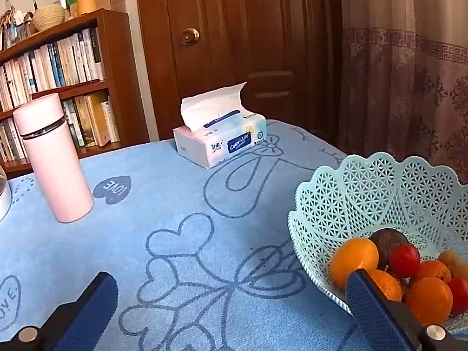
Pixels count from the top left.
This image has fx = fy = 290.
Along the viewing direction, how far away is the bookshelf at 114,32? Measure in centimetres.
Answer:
~84.8 cm.
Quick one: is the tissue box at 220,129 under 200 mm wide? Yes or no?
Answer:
Yes.
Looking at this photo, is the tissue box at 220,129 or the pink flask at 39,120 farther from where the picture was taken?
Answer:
The tissue box.
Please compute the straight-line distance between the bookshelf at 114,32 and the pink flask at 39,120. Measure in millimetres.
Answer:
~786 mm.
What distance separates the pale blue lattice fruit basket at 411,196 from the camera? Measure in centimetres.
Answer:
~27.2 cm.
